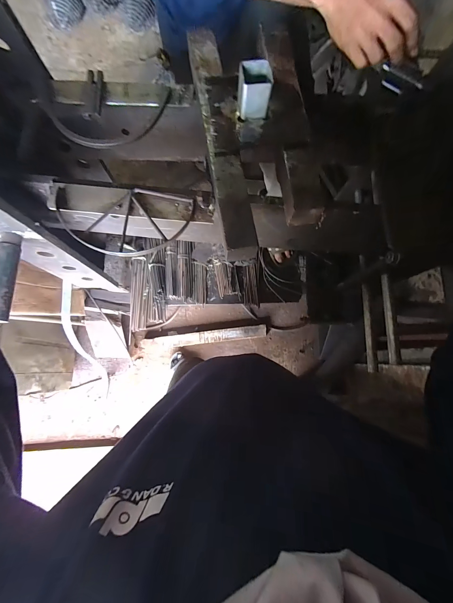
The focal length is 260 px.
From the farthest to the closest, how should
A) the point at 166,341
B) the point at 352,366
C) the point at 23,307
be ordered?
the point at 166,341, the point at 352,366, the point at 23,307

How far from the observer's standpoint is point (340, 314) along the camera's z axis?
1.04m

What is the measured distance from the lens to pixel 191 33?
475 millimetres

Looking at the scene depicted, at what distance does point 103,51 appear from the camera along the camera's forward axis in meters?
1.64

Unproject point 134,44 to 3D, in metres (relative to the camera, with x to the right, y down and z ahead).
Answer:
(-0.580, -1.630, 1.677)

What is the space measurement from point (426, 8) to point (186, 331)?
145.6cm

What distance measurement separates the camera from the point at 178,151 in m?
0.65

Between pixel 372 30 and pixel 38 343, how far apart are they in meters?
1.29

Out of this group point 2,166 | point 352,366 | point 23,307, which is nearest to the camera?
point 2,166

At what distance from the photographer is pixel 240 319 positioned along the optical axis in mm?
1394

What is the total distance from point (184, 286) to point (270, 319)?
0.57 meters

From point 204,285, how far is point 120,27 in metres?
1.88

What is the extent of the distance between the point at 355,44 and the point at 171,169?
132.6 cm

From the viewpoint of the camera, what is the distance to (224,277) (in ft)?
3.26

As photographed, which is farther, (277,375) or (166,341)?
(166,341)

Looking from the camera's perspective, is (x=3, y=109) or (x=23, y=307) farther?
(x=23, y=307)

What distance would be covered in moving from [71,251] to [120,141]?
249 millimetres

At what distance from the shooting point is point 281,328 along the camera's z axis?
137.2 centimetres

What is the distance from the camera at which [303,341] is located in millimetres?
1363

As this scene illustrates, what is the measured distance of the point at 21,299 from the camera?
2.891ft

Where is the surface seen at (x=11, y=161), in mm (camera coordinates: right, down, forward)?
(-401, -262, 493)

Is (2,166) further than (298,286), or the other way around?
(298,286)

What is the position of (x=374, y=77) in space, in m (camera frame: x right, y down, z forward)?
(0.278, -0.419, 0.495)
